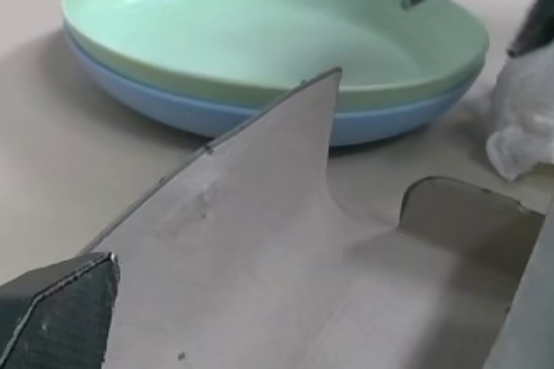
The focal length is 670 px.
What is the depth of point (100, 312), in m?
0.096
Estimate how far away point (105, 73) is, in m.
0.249
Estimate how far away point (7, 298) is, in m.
0.076
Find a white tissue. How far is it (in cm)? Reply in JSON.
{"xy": [553, 112], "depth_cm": 25.3}
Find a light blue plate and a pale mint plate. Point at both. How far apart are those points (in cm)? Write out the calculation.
Light blue plate: pixel (207, 119), depth ~ 24.5 cm
Pale mint plate: pixel (210, 27), depth ~ 34.8 cm
Difference in the image plane ~ 6.4 cm
Depth difference = 34.8 - 24.5 = 10.3 cm
Total distance = sqrt(difference in the image plane**2 + depth difference**2) = sqrt(6.4**2 + 10.3**2) = 12.1 cm
